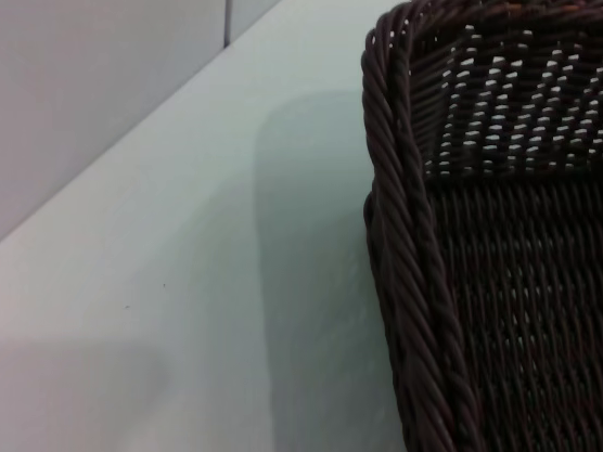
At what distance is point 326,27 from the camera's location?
0.404 metres

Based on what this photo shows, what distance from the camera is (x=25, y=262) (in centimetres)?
29.9

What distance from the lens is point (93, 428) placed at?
0.887ft

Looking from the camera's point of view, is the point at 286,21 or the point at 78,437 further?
the point at 286,21

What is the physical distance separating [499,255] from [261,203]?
0.396 ft

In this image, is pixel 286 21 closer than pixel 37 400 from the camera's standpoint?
No

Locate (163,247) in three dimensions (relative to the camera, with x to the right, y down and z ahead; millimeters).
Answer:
(-66, 10, 314)

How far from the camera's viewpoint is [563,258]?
13.01 inches

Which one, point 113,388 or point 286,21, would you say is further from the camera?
point 286,21

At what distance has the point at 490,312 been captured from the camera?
312 mm

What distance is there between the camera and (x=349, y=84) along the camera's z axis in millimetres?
384

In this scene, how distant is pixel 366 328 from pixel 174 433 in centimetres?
9.8

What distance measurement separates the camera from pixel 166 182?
13.02 inches

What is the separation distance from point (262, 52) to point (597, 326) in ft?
0.758

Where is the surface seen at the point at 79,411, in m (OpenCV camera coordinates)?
(-0.091, 0.076, 0.273)

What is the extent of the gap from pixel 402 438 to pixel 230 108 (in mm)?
190

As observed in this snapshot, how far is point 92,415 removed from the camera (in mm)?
273

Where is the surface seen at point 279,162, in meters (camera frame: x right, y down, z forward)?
(-0.012, -0.034, 0.347)

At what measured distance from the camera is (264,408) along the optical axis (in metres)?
0.286

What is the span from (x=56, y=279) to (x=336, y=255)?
0.427 ft

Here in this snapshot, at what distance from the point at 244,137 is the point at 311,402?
5.66 inches
